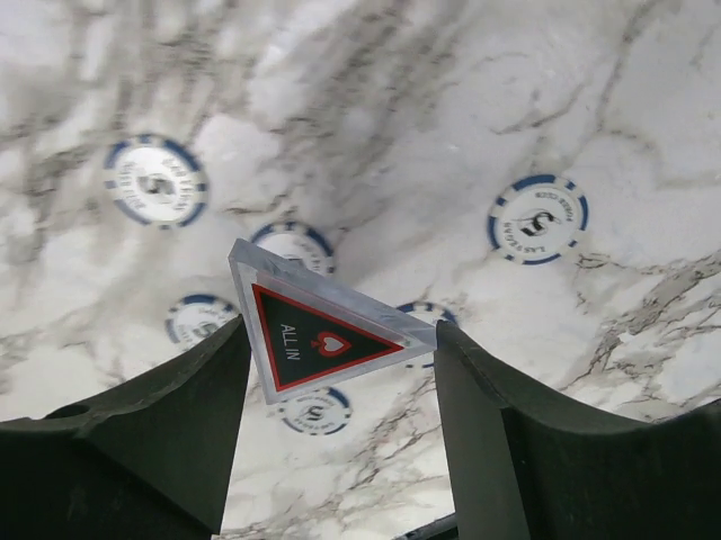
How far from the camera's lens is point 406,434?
260mm

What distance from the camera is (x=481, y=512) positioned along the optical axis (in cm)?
9.1

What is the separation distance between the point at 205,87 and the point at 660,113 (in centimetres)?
16.6

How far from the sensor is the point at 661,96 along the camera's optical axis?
155 millimetres

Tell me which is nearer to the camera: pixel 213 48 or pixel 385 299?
pixel 213 48

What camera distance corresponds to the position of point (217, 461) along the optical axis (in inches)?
4.37

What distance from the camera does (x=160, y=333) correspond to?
22.5 cm

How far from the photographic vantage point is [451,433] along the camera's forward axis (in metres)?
0.122

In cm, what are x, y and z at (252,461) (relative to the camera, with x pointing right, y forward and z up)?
(-7.1, 28.1, -11.9)

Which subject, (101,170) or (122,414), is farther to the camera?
(101,170)

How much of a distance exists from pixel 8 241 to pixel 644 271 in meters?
0.287

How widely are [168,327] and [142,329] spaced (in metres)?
0.014

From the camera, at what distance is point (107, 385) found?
247mm

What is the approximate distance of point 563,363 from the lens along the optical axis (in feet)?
0.738

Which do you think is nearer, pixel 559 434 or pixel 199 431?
pixel 559 434

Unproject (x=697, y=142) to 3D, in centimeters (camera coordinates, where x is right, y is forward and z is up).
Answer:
(12.5, 16.3, 5.0)

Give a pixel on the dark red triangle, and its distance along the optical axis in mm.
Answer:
(321,338), 145 mm

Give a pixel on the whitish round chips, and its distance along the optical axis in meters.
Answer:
[539, 218], 0.182 meters

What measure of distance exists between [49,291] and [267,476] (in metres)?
0.171
